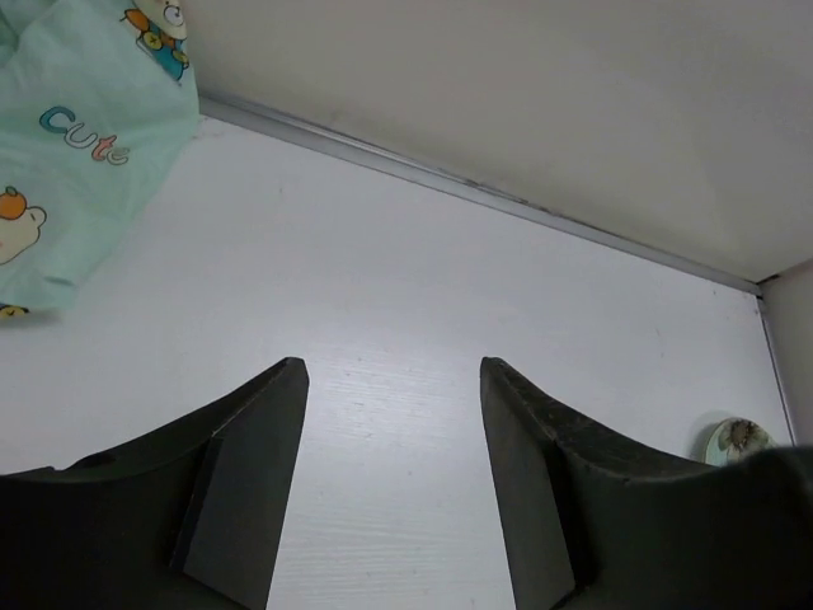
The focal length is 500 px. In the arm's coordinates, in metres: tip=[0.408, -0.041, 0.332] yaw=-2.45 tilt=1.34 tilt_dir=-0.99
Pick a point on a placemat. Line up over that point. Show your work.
Placemat: pixel (78, 139)
Where the gripper would land: (240, 476)
Gap right in the image ≈ -0.176 m
Gap up in the image ≈ 0.264 m
Image right, in the arm's axes = (cos(yaw), sin(yaw)) = (cos(-2.45), sin(-2.45)) = (-0.770, -0.638)
Image up, in the arm's axes = (-sin(yaw), cos(yaw)) = (0.638, -0.770)
Move = gap right × image right + gap up × image up = -0.176 × (-0.770, -0.638) + 0.264 × (0.638, -0.770) = (0.304, -0.091) m
Goal = tip + move = (0.408, -0.041) + (0.304, -0.091) = (0.712, -0.132) m
Length of the move = √(0.304² + (-0.091)²) = 0.317 m
Lined up before the move (within 0.02 m)? 0.317 ≥ 0.02, so no
